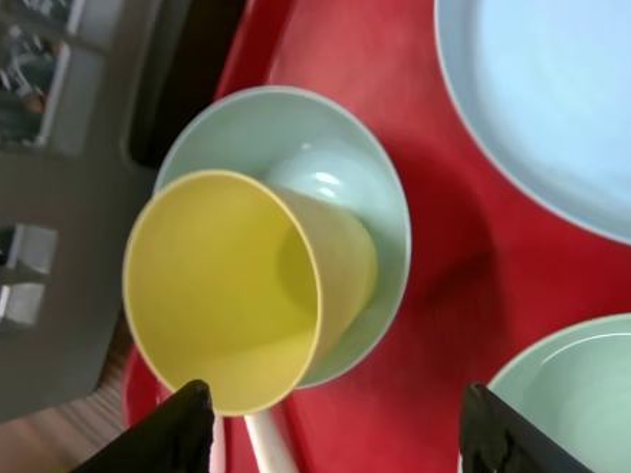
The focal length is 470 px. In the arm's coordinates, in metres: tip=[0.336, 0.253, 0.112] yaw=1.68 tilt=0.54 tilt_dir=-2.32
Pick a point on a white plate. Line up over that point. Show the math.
White plate: at (621, 75)
Going straight down, the gripper lands at: (436, 306)
Offset right in the picture ≈ 0.069 m
Offset up in the picture ≈ 0.092 m
Picture right, in the arm's axes = (cos(yaw), sin(yaw)) = (cos(1.68), sin(1.68)) = (-0.109, 0.994)
Picture up, in the arm's axes = (-sin(yaw), cos(yaw)) = (-0.994, -0.109)
Move = offset right × picture right + offset up × picture up = 0.069 × (-0.109, 0.994) + 0.092 × (-0.994, -0.109) = (-0.099, 0.059) m
Goal = tip + move = (0.336, 0.253) + (-0.099, 0.059) = (0.237, 0.312) m
Length of the move = √((-0.099)² + 0.059²) = 0.115 m
Lined up before the move (within 0.02 m)? 0.115 ≥ 0.02, so no
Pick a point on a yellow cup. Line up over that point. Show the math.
Yellow cup: at (250, 258)
Going straight down, the gripper lands at: (436, 306)
Offset right in the picture ≈ -0.074 m
Offset up in the picture ≈ 0.021 m
Picture right, in the arm's axes = (cos(yaw), sin(yaw)) = (cos(1.68), sin(1.68)) = (-0.109, 0.994)
Picture up, in the arm's axes = (-sin(yaw), cos(yaw)) = (-0.994, -0.109)
Move = offset right × picture right + offset up × picture up = -0.074 × (-0.109, 0.994) + 0.021 × (-0.994, -0.109) = (-0.013, -0.076) m
Goal = tip + move = (0.336, 0.253) + (-0.013, -0.076) = (0.323, 0.177) m
Length of the move = √((-0.013)² + (-0.076)²) = 0.077 m
Lined up before the move (within 0.02 m)? 0.077 ≥ 0.02, so no
